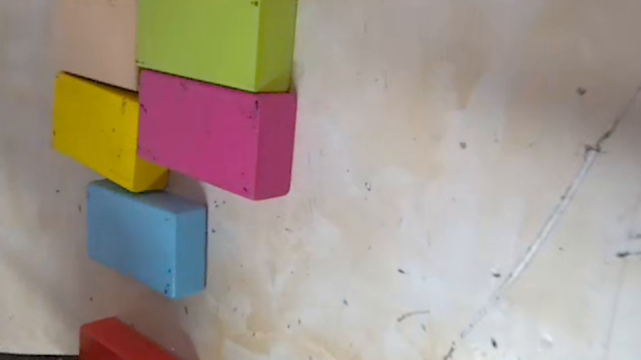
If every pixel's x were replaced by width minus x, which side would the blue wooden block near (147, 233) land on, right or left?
right
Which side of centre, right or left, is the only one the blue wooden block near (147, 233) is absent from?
right
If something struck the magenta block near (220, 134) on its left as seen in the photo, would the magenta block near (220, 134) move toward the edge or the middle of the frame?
the middle
